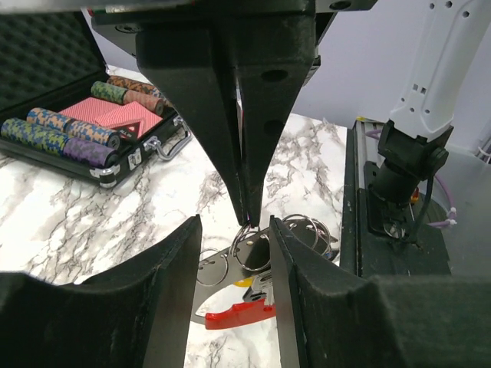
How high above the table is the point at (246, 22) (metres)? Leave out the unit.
0.28
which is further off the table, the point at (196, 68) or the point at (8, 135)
point at (196, 68)
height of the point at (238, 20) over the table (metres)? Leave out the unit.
0.28
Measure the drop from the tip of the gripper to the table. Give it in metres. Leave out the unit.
0.19
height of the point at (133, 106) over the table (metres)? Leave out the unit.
0.04
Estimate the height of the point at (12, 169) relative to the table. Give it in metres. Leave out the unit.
0.00
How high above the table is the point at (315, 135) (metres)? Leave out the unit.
0.00
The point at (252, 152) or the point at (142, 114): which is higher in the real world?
point at (252, 152)
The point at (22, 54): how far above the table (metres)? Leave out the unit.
0.10
